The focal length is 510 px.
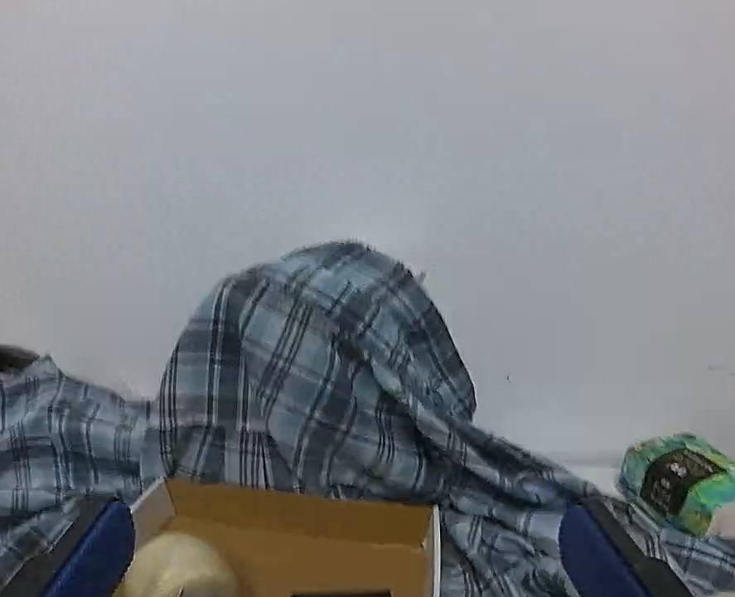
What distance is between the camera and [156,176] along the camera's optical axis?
525 millimetres

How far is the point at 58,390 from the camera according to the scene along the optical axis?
452 millimetres

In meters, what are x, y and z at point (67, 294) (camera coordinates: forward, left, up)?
(0.570, 0.380, 0.013)

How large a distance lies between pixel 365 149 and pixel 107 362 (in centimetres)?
40.5

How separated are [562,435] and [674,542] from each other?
20.7 centimetres

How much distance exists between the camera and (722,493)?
0.34 m

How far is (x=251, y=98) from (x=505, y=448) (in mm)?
414

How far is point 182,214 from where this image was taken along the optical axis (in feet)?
1.74

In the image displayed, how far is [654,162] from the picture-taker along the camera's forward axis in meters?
0.45

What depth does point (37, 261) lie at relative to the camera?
1.860 ft

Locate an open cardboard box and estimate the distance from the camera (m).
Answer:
(304, 513), 0.386 m

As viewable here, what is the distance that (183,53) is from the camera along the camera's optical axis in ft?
1.62

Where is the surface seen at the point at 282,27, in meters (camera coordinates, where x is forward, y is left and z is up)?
(0.475, 0.084, 0.285)

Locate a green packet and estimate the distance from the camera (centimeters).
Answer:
(685, 480), 36.8 centimeters

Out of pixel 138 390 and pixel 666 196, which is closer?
pixel 666 196

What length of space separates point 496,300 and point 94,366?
493 millimetres

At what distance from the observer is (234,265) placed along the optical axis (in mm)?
533

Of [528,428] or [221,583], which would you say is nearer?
[221,583]
